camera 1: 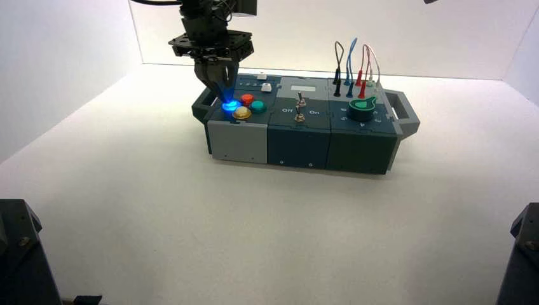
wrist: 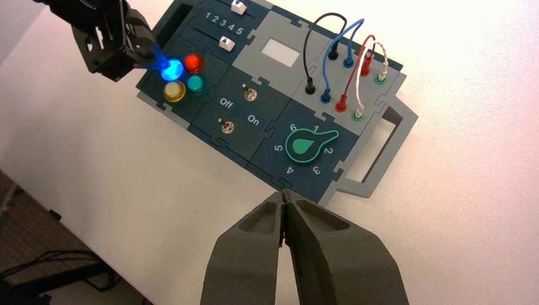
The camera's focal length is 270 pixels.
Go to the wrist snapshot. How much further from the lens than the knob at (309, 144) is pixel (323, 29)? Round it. 5 cm
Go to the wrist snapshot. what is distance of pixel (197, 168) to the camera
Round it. 45 cm
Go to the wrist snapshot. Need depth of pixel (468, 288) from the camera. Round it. 35 cm
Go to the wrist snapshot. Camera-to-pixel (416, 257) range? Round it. 37 cm
